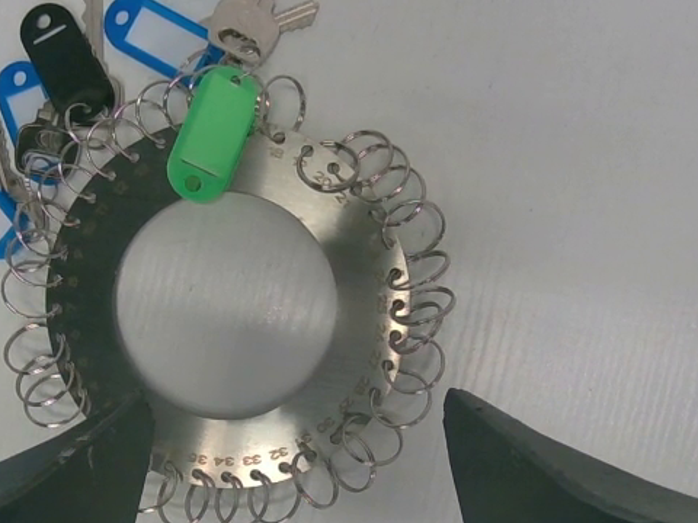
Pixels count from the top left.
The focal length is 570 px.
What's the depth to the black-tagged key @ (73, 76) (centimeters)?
21.1cm
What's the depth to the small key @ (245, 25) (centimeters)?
20.7cm
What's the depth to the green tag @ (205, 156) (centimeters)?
20.1cm
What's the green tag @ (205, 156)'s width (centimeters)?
2.3cm
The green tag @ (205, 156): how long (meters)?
0.048m
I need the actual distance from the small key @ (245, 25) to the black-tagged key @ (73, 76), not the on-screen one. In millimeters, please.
67mm
